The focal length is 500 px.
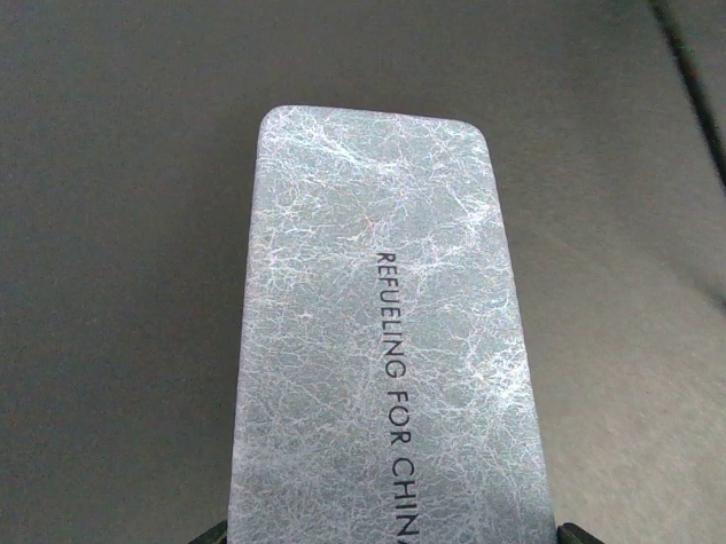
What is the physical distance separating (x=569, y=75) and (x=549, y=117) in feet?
0.057

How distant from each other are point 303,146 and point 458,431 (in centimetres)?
8.2

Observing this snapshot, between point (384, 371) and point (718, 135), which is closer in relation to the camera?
point (384, 371)

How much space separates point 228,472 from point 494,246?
4.76 inches

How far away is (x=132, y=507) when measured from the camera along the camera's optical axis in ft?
0.586

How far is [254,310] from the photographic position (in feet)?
0.370

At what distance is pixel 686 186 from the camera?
0.546ft

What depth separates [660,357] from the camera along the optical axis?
6.44 inches

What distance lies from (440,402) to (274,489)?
0.037m

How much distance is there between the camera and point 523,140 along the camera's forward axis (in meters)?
0.173

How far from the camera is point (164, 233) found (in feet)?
0.604

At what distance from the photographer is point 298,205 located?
0.126 metres

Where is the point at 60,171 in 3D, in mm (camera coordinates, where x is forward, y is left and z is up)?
(189, 110, 37)

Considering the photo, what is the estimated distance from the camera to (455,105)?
17.7 cm

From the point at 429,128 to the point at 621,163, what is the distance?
3.04 inches

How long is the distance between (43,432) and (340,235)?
14.0cm

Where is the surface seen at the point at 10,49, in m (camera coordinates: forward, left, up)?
(0.195, 0.130, 0.082)

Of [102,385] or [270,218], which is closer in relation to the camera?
[270,218]

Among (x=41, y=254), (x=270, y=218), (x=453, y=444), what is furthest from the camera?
(x=41, y=254)

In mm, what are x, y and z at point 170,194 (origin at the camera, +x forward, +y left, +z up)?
(185, 69, 28)

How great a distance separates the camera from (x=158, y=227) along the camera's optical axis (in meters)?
0.184

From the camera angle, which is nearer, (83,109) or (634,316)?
(634,316)

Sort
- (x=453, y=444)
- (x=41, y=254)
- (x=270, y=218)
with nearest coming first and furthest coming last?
(x=453, y=444) < (x=270, y=218) < (x=41, y=254)
